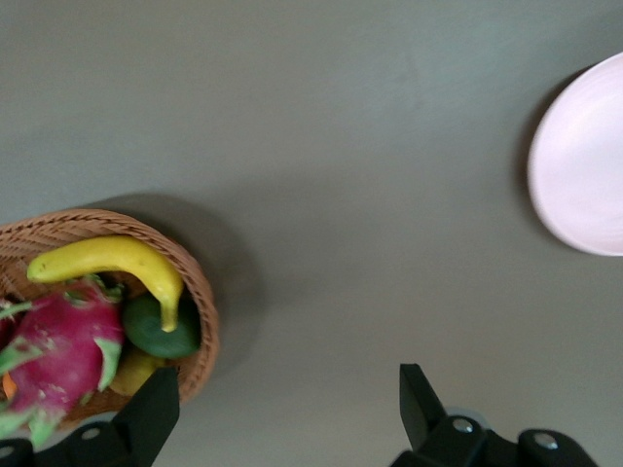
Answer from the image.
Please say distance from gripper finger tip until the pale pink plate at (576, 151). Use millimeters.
375 millimeters
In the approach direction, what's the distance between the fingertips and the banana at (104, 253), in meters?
0.22 meters
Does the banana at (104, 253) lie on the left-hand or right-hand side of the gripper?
left
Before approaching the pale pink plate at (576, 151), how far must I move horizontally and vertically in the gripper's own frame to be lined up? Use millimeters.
277 millimeters to the right; 119 millimeters up
